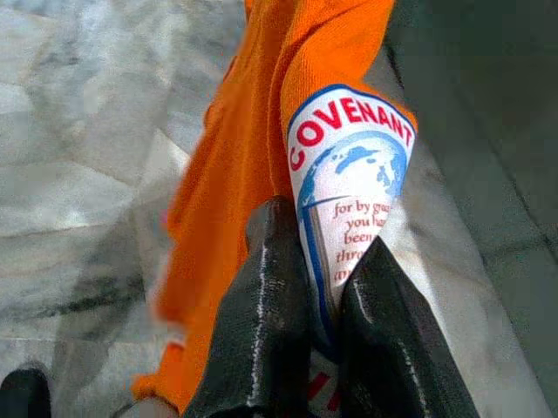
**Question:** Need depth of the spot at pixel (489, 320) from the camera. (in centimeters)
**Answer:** about 75.7 centimeters

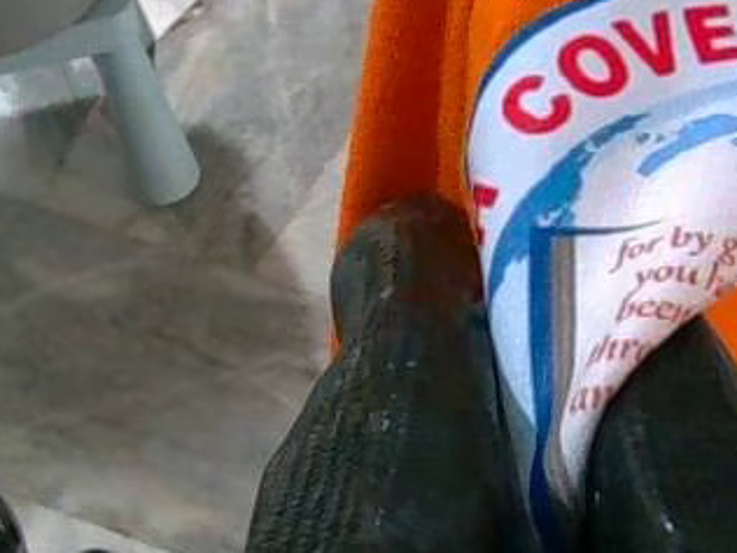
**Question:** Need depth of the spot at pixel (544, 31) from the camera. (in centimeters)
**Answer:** about 6.8 centimeters

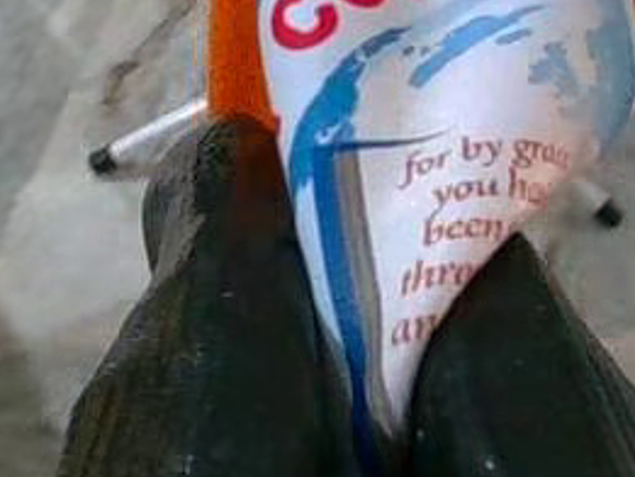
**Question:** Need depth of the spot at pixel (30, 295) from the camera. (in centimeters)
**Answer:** about 100.5 centimeters

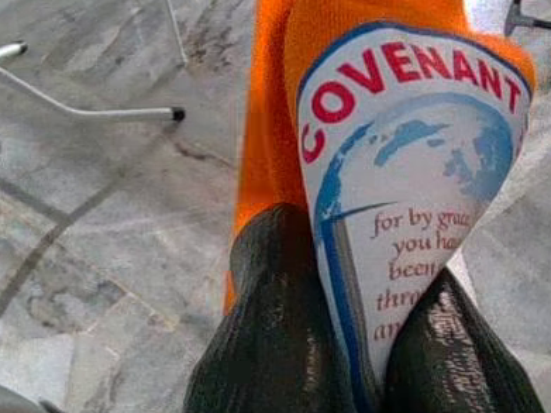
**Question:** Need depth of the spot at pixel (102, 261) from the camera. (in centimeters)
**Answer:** about 97.8 centimeters

